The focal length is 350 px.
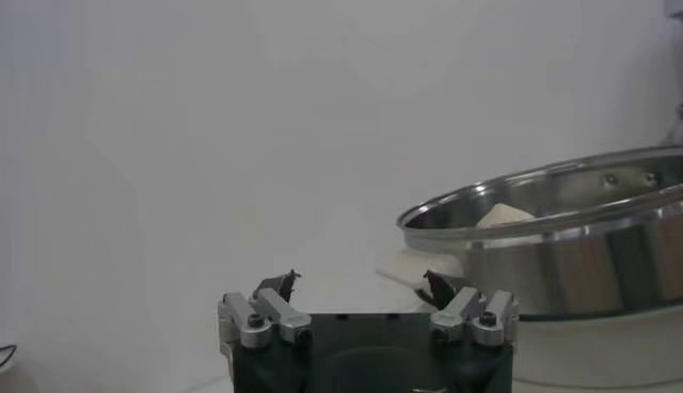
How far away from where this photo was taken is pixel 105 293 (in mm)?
546

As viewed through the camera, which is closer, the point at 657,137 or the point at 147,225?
the point at 147,225

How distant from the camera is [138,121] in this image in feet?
1.799

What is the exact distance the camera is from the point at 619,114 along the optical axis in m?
0.827

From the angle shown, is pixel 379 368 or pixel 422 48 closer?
pixel 379 368

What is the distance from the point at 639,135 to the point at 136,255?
1.119 m

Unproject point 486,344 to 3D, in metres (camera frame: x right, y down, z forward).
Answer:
(0.059, 0.060, 0.144)

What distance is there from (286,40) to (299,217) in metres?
0.307

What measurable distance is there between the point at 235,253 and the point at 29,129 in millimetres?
350

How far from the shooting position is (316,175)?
62.5 cm

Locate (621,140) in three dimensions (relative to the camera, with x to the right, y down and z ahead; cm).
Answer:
(66.3, -13.7, 82.7)

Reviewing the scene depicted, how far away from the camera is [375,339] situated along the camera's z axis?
15.1cm

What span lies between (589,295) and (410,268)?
12.1 cm

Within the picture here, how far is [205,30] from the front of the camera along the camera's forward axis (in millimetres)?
569

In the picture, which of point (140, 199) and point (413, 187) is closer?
point (140, 199)

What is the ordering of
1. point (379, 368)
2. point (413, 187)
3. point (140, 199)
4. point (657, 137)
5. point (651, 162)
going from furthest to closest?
1. point (657, 137)
2. point (413, 187)
3. point (140, 199)
4. point (651, 162)
5. point (379, 368)

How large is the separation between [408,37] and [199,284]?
583mm

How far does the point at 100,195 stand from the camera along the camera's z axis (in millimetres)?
539

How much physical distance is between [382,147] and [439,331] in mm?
530

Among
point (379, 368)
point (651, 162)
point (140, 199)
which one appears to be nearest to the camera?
point (379, 368)

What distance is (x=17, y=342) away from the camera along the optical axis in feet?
1.704

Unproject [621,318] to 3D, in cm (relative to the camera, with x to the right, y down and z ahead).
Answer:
(17.6, 7.6, 21.9)

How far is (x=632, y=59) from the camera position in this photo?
84.0cm
